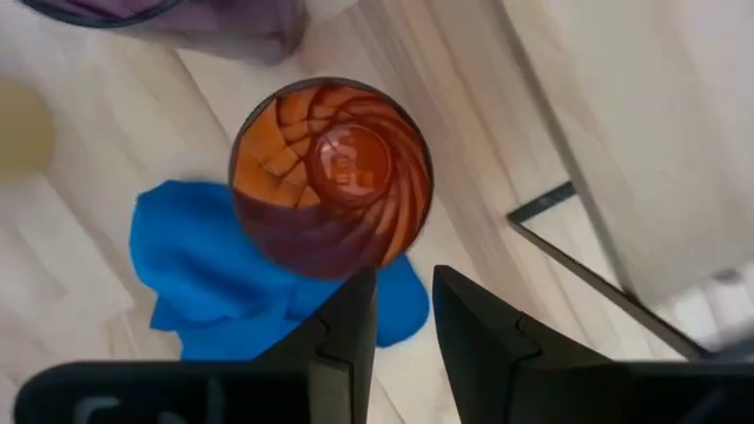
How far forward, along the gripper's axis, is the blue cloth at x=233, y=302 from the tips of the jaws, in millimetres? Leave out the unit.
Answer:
129
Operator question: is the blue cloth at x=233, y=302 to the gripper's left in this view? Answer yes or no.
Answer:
Yes
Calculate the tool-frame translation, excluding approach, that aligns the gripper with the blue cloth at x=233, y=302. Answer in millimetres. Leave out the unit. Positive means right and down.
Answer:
(-108, 94)
